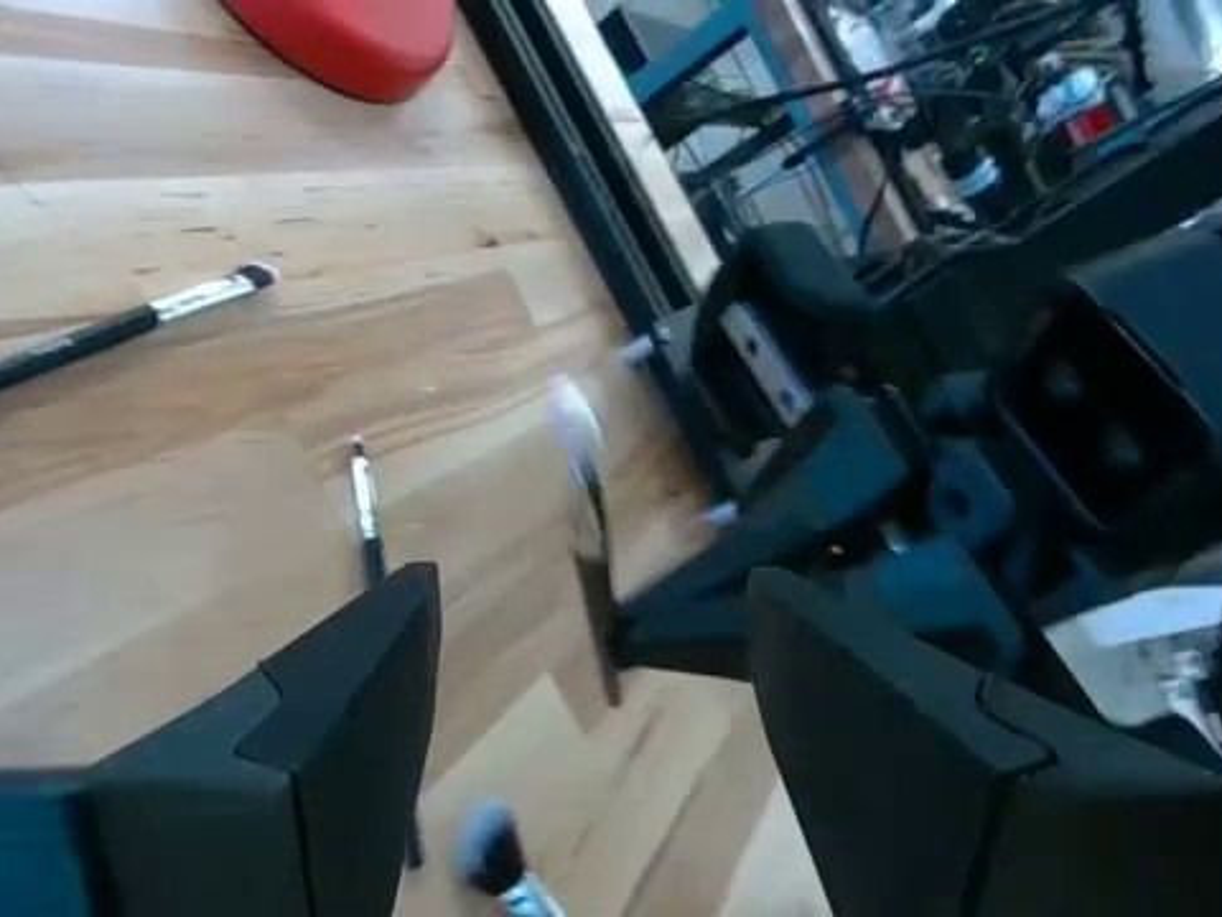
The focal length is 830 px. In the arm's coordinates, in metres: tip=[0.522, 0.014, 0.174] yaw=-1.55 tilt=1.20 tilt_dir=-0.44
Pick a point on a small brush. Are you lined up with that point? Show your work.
Small brush: pixel (490, 857)
Spot straight below the gripper: (70, 808)
Offset right in the image ~ 0.122 m
Offset up in the image ~ 0.006 m (measured in the arm's xy plane; from this camera angle, the point appears below the landing spot)
Image right, in the arm's axes = (cos(yaw), sin(yaw)) = (cos(-1.55), sin(-1.55)) = (0.021, -1.000)
Image up, in the arm's axes = (-sin(yaw), cos(yaw)) = (1.000, 0.021)
Move = offset right * image right + offset up * image up = 0.122 * (0.021, -1.000) + 0.006 * (1.000, 0.021) = (0.009, -0.122) m
Goal = tip + move = (0.522, 0.014) + (0.009, -0.122) = (0.531, -0.108) m
Distance to move = sqrt(0.009**2 + (-0.122)**2) = 0.122 m
Lined up (within 0.02 m)? 0.122 >= 0.02, so no
